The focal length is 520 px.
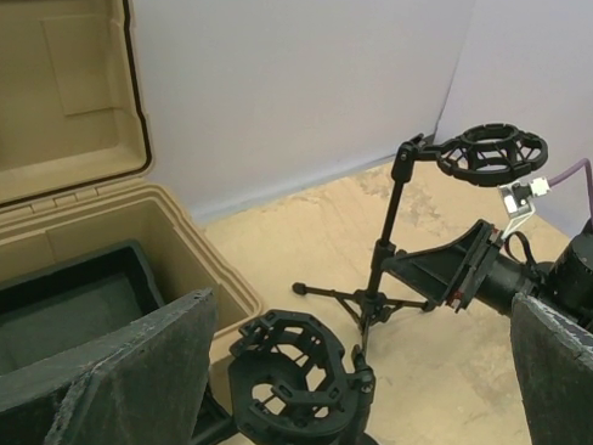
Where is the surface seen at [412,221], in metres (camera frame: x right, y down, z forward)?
(0.197, -0.001, 0.865)

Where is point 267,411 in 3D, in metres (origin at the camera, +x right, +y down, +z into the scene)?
(-0.017, 0.124, 0.352)

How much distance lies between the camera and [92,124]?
583 millimetres

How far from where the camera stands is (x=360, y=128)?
3.112 ft

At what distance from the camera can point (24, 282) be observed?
1.811 ft

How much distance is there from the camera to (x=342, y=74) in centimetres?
84.2

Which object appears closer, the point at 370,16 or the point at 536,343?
the point at 536,343

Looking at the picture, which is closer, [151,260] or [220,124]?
[151,260]

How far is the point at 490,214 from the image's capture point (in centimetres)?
89.8

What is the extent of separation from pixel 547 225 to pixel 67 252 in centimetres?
75.3

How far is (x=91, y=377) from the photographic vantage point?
0.092 meters

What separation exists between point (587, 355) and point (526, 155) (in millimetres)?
408

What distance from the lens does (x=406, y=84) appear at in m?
0.948

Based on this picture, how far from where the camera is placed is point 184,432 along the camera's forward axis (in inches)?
5.08

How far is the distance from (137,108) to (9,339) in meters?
0.257

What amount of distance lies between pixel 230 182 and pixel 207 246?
32.3cm

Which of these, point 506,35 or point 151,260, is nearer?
point 151,260
